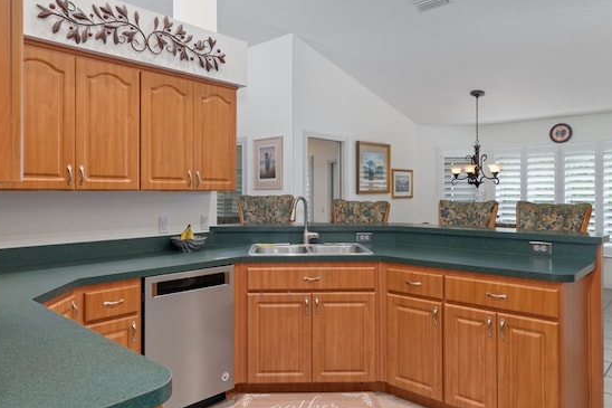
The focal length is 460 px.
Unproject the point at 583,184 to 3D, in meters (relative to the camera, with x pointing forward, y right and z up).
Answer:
(6.67, 3.95, 0.27)

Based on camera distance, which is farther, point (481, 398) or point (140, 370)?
point (481, 398)

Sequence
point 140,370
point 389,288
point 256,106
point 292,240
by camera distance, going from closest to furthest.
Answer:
point 140,370 < point 389,288 < point 292,240 < point 256,106

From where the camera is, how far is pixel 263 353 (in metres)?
2.82

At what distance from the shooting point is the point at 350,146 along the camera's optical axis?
20.7 feet

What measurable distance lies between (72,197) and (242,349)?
1402mm

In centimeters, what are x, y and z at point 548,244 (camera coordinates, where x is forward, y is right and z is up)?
(279, 146, -24)

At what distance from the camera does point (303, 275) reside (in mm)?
2819

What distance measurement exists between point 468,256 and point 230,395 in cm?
170

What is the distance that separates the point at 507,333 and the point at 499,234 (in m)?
0.81

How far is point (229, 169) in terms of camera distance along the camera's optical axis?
3.18 meters

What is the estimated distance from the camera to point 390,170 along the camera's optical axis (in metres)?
7.13

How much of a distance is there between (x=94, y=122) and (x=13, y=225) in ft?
2.39

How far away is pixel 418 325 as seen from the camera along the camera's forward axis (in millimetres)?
2679

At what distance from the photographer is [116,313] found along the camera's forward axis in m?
2.25

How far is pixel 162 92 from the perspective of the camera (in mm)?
2798

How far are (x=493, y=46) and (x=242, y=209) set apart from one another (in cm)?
332

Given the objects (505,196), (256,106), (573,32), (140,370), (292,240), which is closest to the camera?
(140,370)

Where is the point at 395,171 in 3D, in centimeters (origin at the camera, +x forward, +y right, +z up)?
(730, 142, 51)

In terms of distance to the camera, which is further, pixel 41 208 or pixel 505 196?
pixel 505 196

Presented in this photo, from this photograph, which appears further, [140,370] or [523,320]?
[523,320]

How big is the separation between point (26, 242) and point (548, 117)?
280 inches

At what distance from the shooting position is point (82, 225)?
9.05 feet
